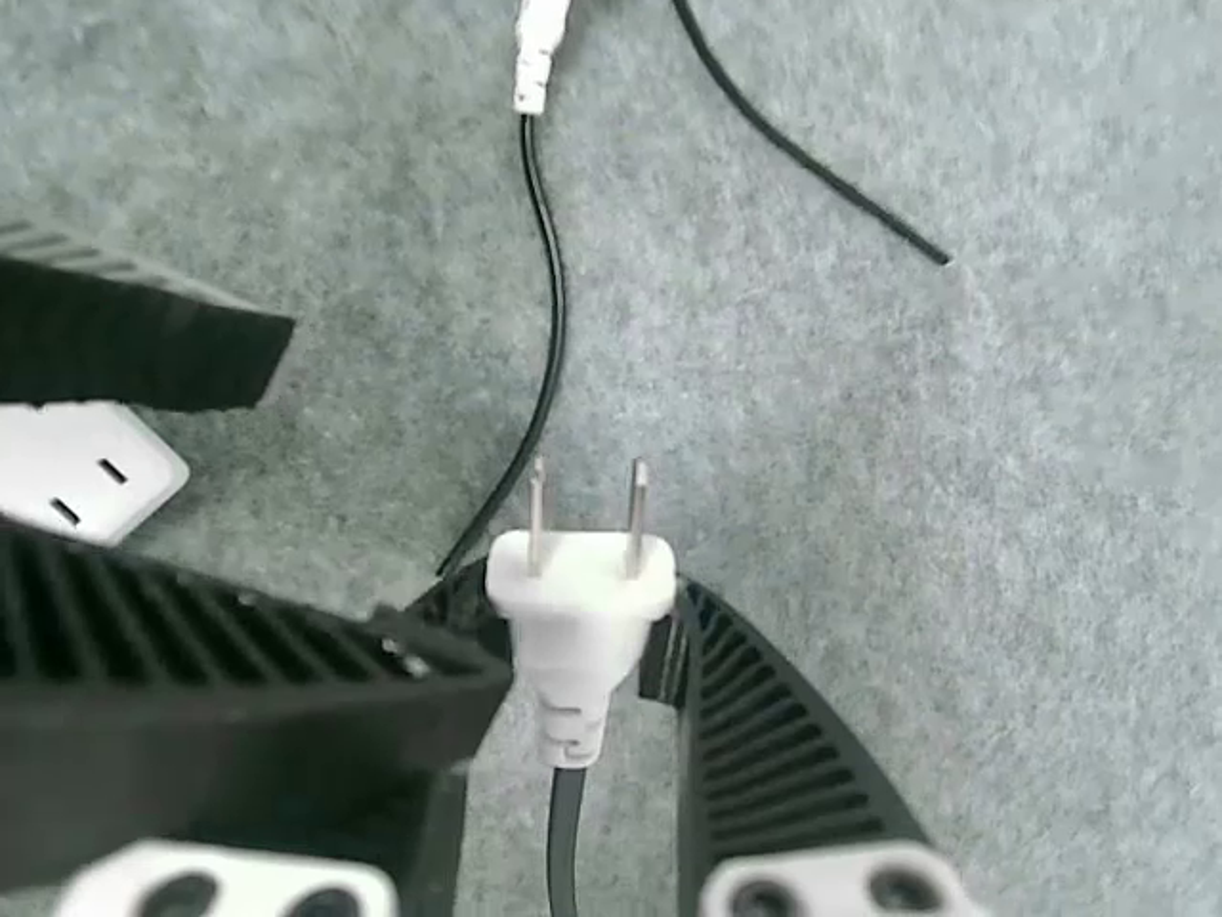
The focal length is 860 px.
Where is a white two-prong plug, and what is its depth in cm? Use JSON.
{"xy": [579, 597], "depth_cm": 10.8}
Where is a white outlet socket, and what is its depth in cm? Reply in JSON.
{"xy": [79, 474], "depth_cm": 18.0}
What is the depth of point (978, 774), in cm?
29.6
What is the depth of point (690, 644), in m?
0.111
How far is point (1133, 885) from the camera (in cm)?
32.8
